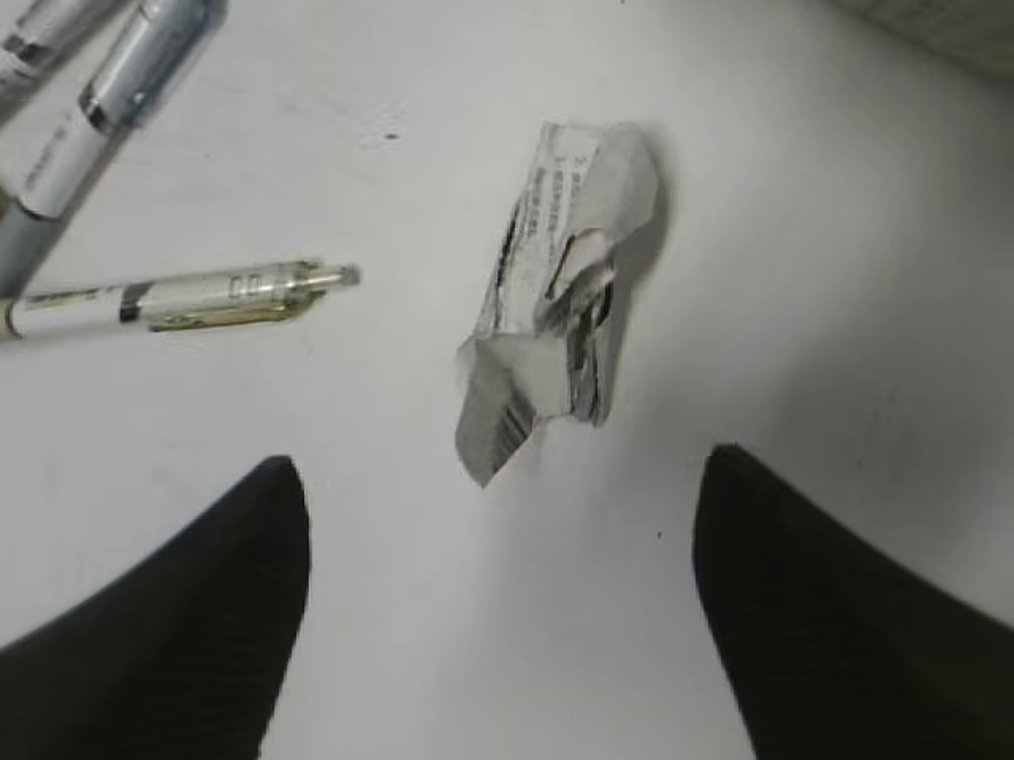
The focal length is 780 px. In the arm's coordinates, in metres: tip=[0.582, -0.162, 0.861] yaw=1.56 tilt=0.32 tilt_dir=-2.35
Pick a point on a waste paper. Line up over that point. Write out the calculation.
Waste paper: pixel (555, 301)
Where the gripper would land: (566, 395)
Gap right in the image ≈ -0.001 m
Gap up in the image ≈ 0.025 m
Image right, in the arm's axes = (cos(yaw), sin(yaw)) = (cos(1.56), sin(1.56)) = (0.011, 1.000)
Image up, in the arm's axes = (-sin(yaw), cos(yaw)) = (-1.000, 0.011)
Move = gap right × image right + gap up × image up = -0.001 × (0.011, 1.000) + 0.025 × (-1.000, 0.011) = (-0.025, -0.001) m
New position = tip + move = (0.582, -0.162) + (-0.025, -0.001) = (0.557, -0.163) m
Distance to move = √((-0.025)² + (-0.001)²) = 0.025 m
Already lined up (within 0.02 m)? 0.025 ≥ 0.02, so no
